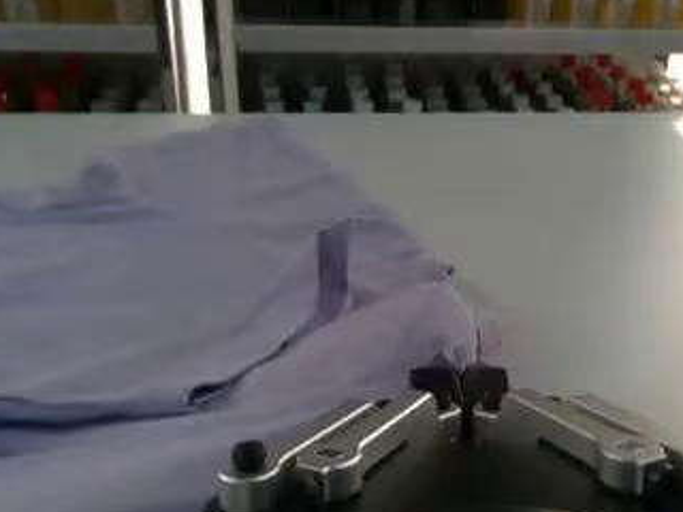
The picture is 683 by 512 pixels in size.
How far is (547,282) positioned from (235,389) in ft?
0.608

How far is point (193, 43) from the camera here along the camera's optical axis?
0.969m

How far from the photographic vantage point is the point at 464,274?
398 mm

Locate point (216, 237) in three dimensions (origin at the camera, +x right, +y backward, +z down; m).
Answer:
(-0.072, -0.430, -0.011)

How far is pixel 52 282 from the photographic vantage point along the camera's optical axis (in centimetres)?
39.1

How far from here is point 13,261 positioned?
409mm

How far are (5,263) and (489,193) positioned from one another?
0.977 feet

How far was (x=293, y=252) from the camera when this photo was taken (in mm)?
416

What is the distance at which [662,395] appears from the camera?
1.033ft

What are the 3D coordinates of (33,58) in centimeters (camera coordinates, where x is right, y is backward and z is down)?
(-51.9, -125.8, -33.8)

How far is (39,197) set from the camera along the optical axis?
0.466 metres

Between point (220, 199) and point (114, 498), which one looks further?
point (220, 199)

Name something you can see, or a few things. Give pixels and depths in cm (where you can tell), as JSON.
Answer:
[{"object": "hem", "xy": [457, 336]}, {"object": "shirt", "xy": [28, 316], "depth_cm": 36.8}]

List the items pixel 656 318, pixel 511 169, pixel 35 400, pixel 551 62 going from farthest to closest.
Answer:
1. pixel 551 62
2. pixel 511 169
3. pixel 656 318
4. pixel 35 400

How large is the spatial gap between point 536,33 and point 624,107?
0.788ft

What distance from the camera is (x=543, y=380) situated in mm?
324

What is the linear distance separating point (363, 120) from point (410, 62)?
821 millimetres

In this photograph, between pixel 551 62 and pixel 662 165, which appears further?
pixel 551 62
